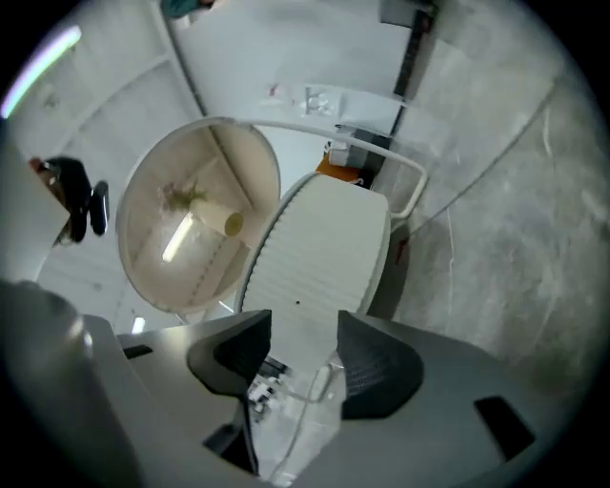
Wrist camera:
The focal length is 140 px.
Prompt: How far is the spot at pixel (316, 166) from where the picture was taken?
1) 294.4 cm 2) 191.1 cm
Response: 2)

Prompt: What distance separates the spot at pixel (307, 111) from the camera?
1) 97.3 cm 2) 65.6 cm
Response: 1)

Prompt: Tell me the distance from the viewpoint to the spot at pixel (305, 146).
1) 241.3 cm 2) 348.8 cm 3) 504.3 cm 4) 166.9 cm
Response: 4)

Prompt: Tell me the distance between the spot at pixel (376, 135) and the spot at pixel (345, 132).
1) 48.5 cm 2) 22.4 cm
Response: 2)

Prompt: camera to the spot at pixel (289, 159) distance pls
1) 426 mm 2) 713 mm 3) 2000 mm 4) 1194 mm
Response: 3)

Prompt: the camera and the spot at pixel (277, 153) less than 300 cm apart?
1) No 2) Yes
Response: 2)

